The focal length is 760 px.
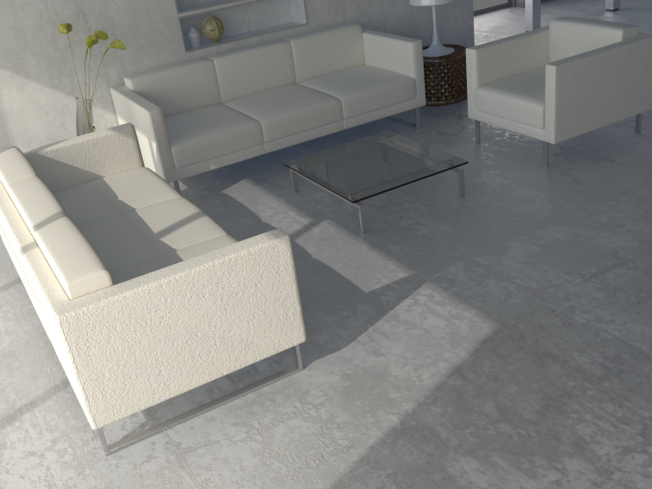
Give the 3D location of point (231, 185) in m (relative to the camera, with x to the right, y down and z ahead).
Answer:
(-0.59, -0.36, 4.73)

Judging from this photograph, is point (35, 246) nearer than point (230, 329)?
No

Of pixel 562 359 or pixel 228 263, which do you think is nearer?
pixel 228 263

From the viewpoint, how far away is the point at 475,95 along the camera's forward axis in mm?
4677

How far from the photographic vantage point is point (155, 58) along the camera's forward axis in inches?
197

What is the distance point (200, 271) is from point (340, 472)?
780 mm

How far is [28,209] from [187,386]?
980 millimetres

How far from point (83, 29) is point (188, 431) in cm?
304

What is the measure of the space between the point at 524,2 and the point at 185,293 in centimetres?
713

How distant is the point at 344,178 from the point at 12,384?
1932mm

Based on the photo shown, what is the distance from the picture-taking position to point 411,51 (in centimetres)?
500

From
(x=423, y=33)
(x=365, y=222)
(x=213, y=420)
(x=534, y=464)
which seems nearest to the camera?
(x=534, y=464)

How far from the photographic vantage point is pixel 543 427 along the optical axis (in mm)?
2455

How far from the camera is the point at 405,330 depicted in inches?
120

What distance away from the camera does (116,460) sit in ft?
8.44

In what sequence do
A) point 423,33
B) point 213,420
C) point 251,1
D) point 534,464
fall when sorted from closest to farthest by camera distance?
point 534,464 < point 213,420 < point 251,1 < point 423,33

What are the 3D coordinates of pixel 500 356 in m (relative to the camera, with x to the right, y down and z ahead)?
(0.65, 0.42, 2.82)

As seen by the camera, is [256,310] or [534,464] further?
[256,310]

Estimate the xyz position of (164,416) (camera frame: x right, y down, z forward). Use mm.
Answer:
(-582, 621, 2754)

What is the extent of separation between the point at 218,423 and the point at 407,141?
92.3 inches

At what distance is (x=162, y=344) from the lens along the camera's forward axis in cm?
250

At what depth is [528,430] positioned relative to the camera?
2.45 meters

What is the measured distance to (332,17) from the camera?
5.55 meters
